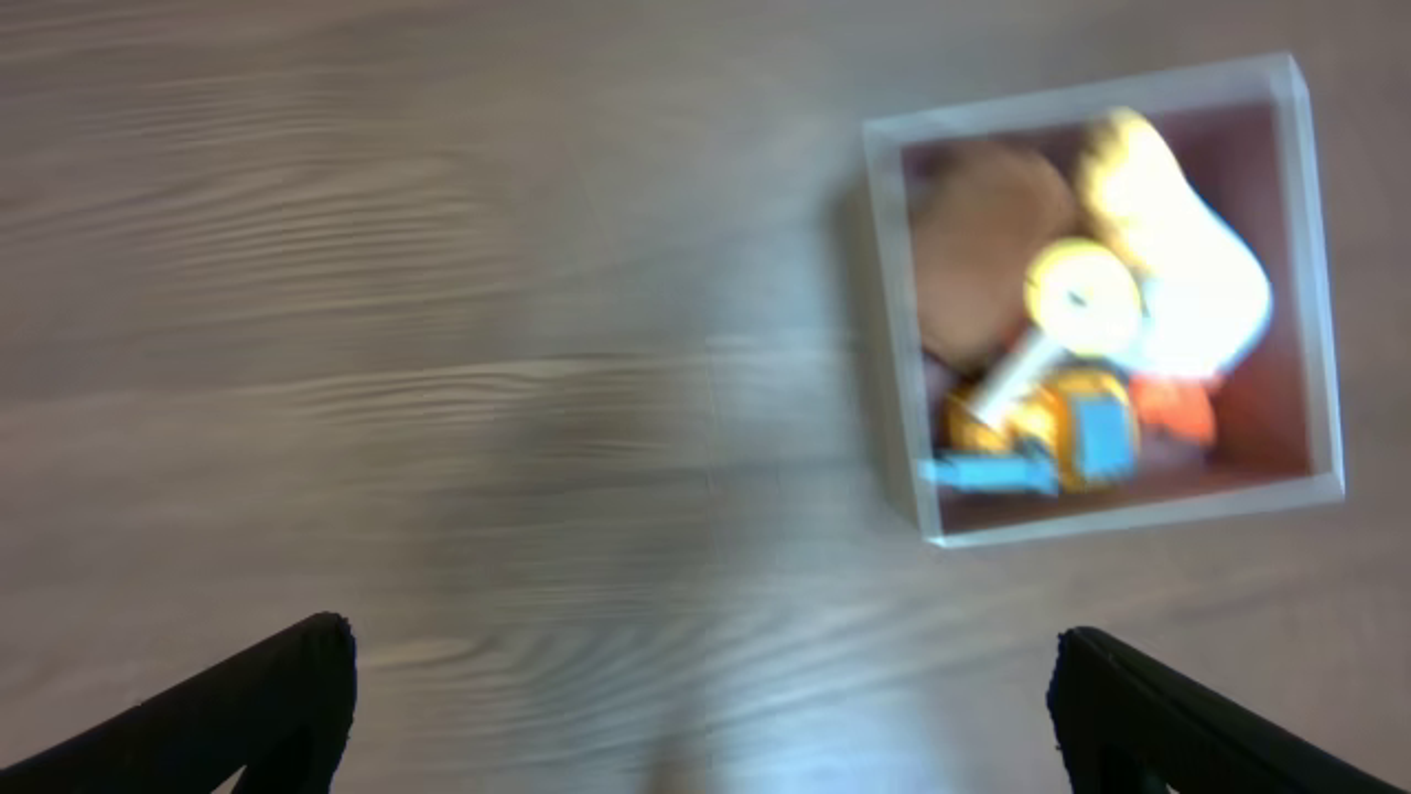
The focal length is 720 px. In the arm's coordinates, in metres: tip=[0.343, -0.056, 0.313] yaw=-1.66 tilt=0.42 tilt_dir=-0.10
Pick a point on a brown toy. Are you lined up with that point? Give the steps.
Brown toy: at (997, 210)
Where the gripper would land: (705, 434)
Error right in the image ≈ 0.137 m
Error up in the image ≈ 0.115 m
Image right, in the arm's axes = (cos(yaw), sin(yaw)) = (cos(-1.66), sin(-1.66)) = (-0.089, -0.996)
Image up, in the arm's axes = (-sin(yaw), cos(yaw)) = (0.996, -0.089)
Move = error right * image right + error up * image up = 0.137 * (-0.089, -0.996) + 0.115 * (0.996, -0.089) = (0.102, -0.147) m
Goal = tip + move = (0.343, -0.056) + (0.102, -0.147) = (0.445, -0.203) m
Distance to move = sqrt(0.102^2 + (-0.147)^2) = 0.179 m
Lined up (within 0.02 m)? 0.179 >= 0.02, so no
